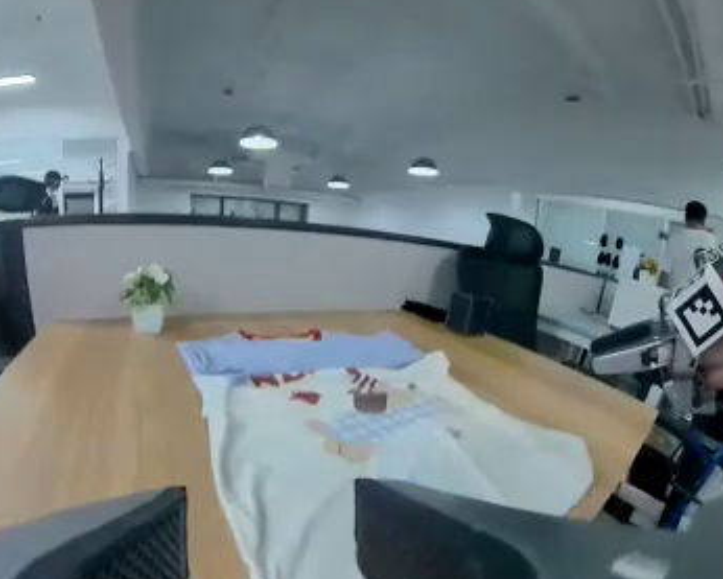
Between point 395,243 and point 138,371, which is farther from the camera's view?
point 395,243

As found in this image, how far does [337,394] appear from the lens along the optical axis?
1.464ft

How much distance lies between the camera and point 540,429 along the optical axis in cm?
44.4

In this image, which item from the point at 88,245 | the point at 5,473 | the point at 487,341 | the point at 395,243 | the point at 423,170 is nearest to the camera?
the point at 5,473

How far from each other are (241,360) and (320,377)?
0.138 metres

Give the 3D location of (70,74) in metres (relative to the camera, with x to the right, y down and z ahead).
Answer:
(-3.777, -3.342, 2.845)

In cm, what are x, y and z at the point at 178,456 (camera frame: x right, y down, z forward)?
(-17.8, 17.0, 25.1)

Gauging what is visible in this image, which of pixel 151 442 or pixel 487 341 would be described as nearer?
pixel 151 442

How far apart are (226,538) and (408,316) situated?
0.908m

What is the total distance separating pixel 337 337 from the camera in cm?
68.8

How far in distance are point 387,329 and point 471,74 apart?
186.31 inches

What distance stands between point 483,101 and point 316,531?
5911 millimetres

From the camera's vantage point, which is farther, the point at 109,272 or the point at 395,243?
the point at 395,243

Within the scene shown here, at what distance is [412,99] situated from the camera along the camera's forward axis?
197.79 inches

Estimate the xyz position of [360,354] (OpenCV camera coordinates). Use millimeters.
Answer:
(0, 119, 583)

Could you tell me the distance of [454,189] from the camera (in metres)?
6.714

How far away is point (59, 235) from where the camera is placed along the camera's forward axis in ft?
1.609

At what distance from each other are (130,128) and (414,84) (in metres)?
4.002

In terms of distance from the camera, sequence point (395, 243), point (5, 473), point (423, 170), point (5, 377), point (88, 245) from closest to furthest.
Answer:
point (5, 473) < point (5, 377) < point (88, 245) < point (395, 243) < point (423, 170)

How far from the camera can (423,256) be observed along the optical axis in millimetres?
1158

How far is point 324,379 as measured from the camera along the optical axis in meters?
0.473

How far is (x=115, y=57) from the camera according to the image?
1.449m

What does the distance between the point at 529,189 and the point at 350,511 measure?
655.1 cm
